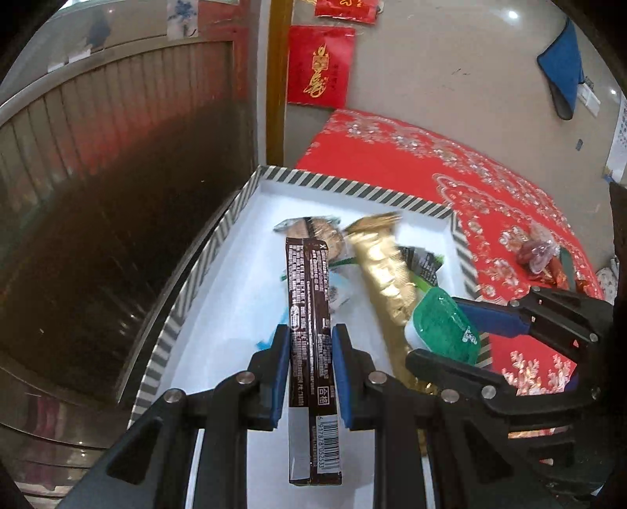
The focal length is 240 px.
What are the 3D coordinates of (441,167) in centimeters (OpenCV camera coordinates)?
(25.6, -19.9, 38.8)

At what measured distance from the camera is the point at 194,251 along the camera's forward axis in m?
0.476

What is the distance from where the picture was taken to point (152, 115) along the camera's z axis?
0.784 ft

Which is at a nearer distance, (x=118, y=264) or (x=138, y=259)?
(x=118, y=264)

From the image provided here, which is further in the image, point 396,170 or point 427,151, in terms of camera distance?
point 427,151

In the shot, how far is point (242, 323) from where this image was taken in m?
0.170

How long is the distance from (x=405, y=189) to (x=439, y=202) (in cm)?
5.6

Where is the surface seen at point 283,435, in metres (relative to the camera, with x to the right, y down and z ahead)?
(-0.017, 0.104, 0.124)

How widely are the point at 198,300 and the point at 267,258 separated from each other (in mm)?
71

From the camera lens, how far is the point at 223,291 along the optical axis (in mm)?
184

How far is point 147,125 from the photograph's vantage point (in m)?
0.241

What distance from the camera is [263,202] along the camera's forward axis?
25.0 cm

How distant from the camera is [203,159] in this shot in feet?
1.371

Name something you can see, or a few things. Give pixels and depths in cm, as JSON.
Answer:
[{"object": "gold wrapper", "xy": [386, 269], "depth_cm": 15.9}, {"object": "long brown snack bar", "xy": [311, 345], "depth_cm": 11.7}, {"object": "striped-rim white box", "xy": [352, 186], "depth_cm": 23.5}]

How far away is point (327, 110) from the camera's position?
588 millimetres

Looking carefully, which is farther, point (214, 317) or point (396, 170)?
point (396, 170)

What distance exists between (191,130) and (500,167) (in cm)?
80.5

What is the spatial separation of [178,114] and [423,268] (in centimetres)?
41.7
